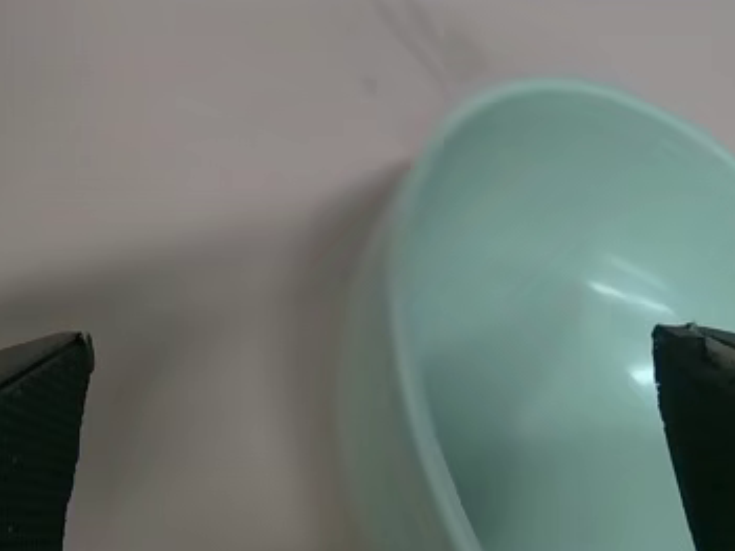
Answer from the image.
measured depth of the spot at <118, 273>: 16.1 cm
the spot at <641, 239> depth from viewpoint: 22.2 cm
depth reading for the spot at <208, 302>: 16.9 cm
camera proximity the spot at <290, 338> vs the spot at <327, 172>: the spot at <290, 338>
the spot at <604, 327> depth estimate: 22.0 cm
the spot at <258, 474> depth estimate: 15.6 cm
